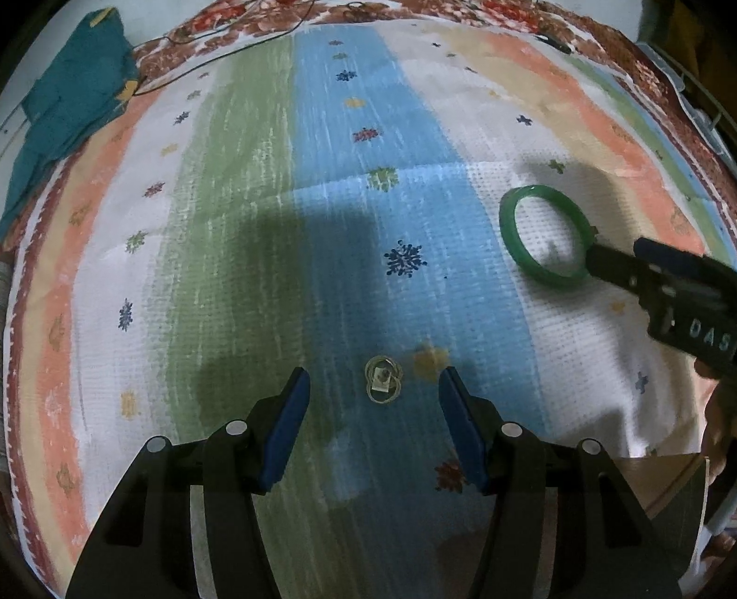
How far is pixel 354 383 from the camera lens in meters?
0.13

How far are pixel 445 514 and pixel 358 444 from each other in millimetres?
58

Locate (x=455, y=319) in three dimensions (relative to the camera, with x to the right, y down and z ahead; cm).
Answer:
(4.5, 1.0, 14.2)

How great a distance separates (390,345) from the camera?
0.14 metres

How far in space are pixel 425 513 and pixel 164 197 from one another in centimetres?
27.7

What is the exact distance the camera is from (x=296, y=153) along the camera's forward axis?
18.8 centimetres

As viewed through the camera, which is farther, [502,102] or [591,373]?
[502,102]

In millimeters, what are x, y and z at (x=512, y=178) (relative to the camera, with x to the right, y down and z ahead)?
(102, -87, 172)

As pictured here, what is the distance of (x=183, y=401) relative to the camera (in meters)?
0.12

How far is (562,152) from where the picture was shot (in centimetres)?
18.4

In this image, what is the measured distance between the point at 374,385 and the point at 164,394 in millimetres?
119

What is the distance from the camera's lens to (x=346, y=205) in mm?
168

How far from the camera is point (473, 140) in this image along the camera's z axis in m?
0.19

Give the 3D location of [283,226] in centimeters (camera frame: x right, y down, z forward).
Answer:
(-5.1, -4.4, 16.5)

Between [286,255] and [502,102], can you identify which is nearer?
[286,255]

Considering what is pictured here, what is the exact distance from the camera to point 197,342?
13.7cm

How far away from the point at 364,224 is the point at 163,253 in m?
0.14

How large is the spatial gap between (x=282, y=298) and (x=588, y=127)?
0.36 metres

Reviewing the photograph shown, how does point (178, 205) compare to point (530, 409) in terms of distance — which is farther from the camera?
point (178, 205)

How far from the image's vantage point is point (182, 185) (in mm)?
182

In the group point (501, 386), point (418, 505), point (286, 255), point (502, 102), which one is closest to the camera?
point (418, 505)

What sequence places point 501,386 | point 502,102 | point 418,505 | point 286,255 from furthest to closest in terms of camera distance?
point 502,102
point 286,255
point 501,386
point 418,505

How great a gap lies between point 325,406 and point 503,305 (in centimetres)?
10.6
